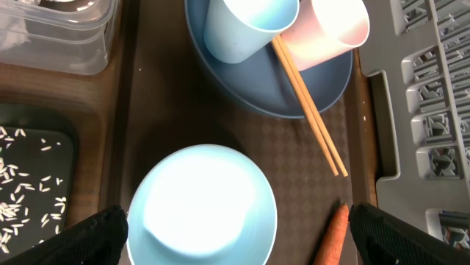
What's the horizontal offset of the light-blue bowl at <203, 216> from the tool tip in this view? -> Roughly 3.1 cm to the left.
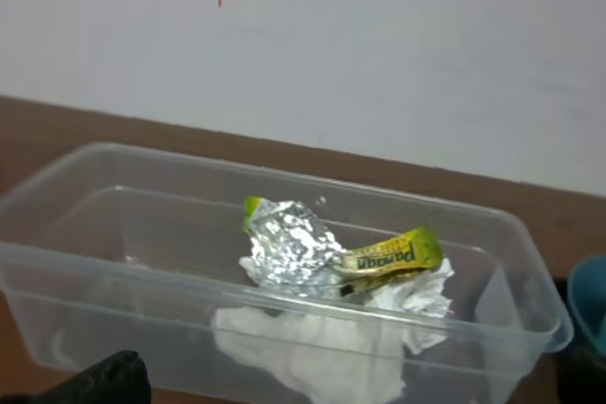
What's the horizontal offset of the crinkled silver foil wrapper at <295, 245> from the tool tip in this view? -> Roughly 3.9 cm to the left.
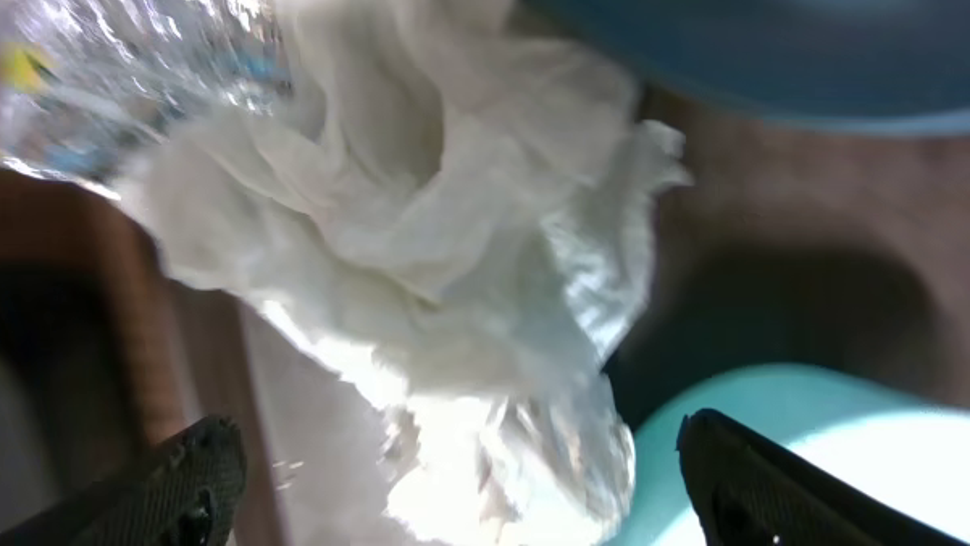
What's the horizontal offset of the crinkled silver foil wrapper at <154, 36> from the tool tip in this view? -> Roughly 5.7 cm to the left.
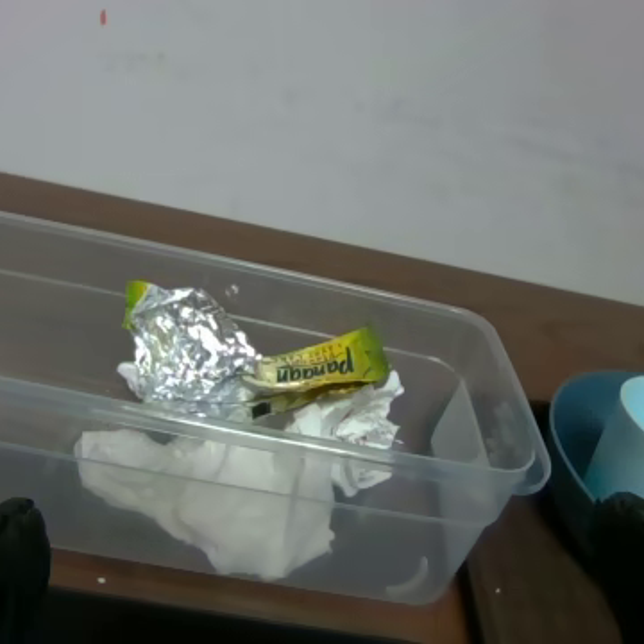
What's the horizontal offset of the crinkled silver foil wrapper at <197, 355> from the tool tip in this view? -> Roughly 6.2 cm to the left.
